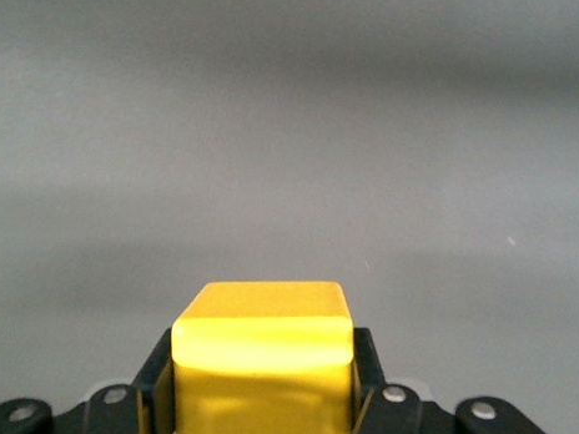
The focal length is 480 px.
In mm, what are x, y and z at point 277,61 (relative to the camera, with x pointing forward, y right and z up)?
(376, -9, 123)

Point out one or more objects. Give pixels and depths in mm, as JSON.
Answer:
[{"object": "yellow block", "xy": [262, 380], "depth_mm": 136}]

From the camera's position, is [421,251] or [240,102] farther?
[421,251]

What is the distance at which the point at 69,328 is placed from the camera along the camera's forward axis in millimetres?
415

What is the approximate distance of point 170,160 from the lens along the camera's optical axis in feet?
1.277

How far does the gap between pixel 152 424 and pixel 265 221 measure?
0.911ft

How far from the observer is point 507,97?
38.9cm

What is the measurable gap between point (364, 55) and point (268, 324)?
296 mm

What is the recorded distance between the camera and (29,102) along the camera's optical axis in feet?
1.234

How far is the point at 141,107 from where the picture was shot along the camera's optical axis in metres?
0.380

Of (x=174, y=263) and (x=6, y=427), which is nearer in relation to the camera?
(x=6, y=427)

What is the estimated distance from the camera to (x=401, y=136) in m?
0.392

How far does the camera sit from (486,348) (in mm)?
432

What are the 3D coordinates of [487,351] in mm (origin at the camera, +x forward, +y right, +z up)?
(433, 175, -118)

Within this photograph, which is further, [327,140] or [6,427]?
[327,140]

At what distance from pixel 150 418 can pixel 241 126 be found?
0.287 m

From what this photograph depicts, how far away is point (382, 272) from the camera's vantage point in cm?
41.5

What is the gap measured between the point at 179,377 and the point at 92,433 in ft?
0.119
